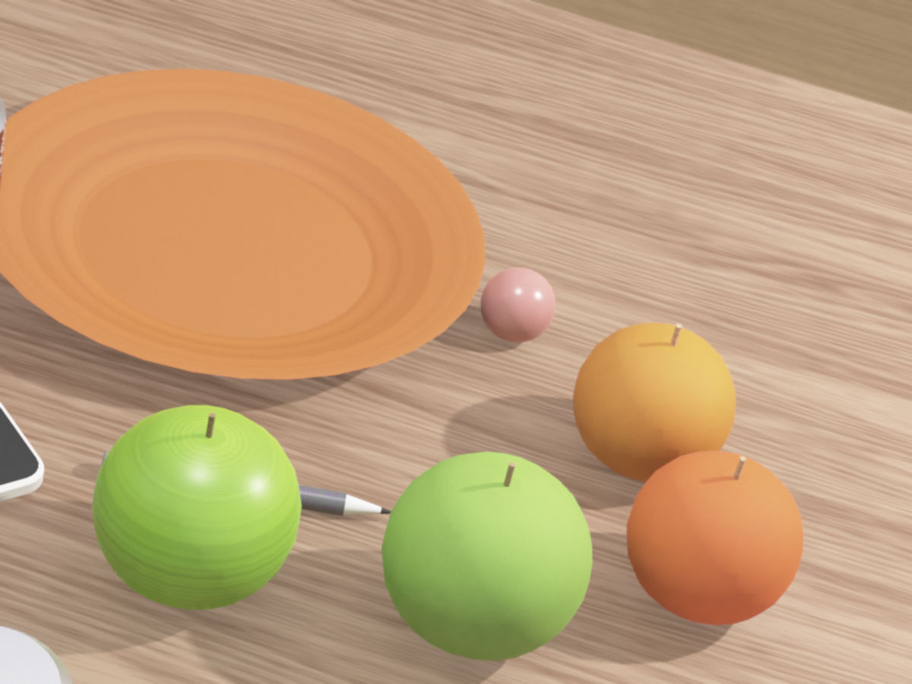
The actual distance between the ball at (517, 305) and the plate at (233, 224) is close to 5.6 inches.
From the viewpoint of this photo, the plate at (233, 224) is 40.9 inches away.
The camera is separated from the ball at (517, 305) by 39.1 inches.
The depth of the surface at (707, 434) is 36.5 inches.
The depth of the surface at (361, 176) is 42.4 inches.
